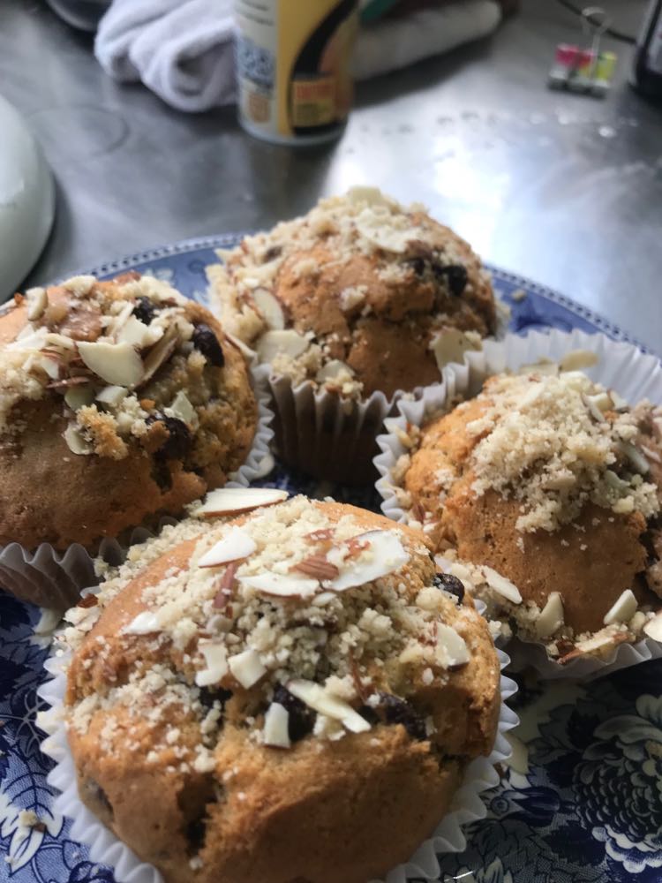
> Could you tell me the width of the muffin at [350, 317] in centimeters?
Approximately 6.4 centimetres.
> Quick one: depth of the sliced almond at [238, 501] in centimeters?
Approximately 25.1 centimetres.
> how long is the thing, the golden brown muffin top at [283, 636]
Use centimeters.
Approximately 7.7 centimetres.
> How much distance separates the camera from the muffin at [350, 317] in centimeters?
Approximately 28.6 centimetres.
